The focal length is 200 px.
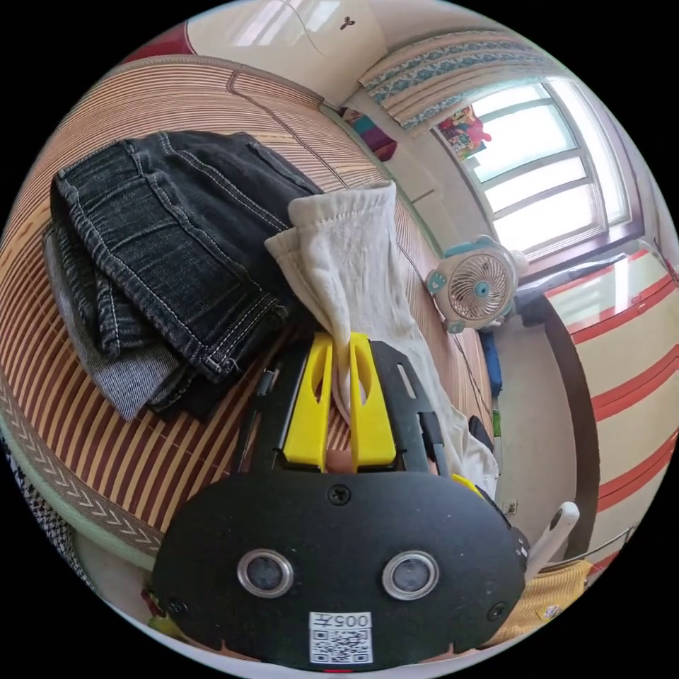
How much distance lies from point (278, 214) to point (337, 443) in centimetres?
27.3

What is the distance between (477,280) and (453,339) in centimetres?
30.2

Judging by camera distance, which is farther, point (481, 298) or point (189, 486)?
point (481, 298)

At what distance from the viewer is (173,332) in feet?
0.309

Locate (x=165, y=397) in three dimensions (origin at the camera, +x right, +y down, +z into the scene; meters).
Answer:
(-0.125, 0.038, 0.105)

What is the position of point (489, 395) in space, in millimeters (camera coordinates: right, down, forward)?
(1253, 429, 1372)

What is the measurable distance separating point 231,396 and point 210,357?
70mm

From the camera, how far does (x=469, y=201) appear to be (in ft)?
4.011

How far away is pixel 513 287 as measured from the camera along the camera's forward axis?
59.9 cm

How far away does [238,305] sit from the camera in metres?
0.135

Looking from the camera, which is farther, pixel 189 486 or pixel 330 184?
pixel 330 184

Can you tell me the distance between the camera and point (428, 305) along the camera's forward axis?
66.4cm

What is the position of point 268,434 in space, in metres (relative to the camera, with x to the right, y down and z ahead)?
(-0.027, 0.034, 0.067)

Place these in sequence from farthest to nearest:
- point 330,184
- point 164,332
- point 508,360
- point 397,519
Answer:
point 508,360 > point 330,184 > point 164,332 > point 397,519

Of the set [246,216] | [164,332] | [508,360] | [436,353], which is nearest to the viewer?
[164,332]

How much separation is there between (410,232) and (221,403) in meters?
1.044

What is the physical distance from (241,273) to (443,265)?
708mm

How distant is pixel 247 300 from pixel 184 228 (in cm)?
8.4

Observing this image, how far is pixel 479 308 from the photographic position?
67.5cm

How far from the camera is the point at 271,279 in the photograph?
0.162 m

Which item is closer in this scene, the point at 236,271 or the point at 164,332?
the point at 164,332

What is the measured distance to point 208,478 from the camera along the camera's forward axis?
0.129 metres

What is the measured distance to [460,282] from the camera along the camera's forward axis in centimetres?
64.3
